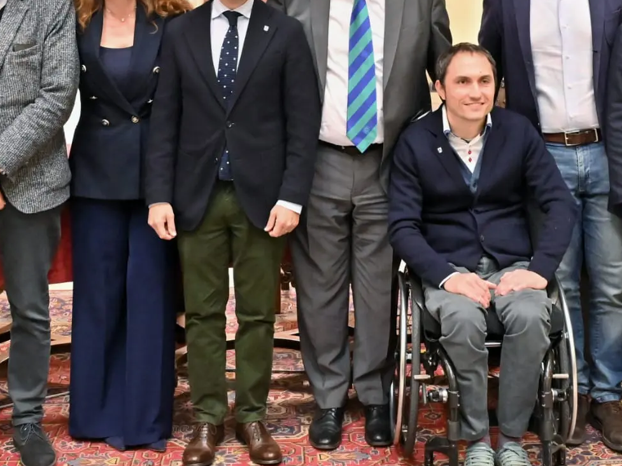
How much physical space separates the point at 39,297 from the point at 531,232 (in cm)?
156

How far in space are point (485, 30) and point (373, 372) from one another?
122 centimetres

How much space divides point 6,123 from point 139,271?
0.62m

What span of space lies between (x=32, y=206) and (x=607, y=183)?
1.79 metres

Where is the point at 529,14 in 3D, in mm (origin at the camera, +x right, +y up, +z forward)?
(706, 706, 3173)

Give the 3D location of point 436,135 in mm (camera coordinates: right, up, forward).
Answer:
(391, 303, 3102)

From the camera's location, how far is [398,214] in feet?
10.1

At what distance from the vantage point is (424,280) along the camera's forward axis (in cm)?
303

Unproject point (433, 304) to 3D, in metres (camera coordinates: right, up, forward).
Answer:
(0.35, -0.21, 2.90)

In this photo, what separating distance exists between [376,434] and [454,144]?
101cm

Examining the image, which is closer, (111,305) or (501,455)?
(501,455)

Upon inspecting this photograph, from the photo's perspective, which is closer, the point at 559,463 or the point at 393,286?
the point at 559,463

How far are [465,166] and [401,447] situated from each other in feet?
3.18

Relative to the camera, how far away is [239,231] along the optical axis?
318 centimetres

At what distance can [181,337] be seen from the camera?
13.7 feet

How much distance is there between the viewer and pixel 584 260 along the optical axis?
3.31 m

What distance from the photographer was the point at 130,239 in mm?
3324

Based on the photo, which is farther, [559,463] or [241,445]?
[241,445]

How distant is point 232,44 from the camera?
3.11m

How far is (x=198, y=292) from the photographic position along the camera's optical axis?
10.6ft

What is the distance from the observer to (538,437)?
3031mm
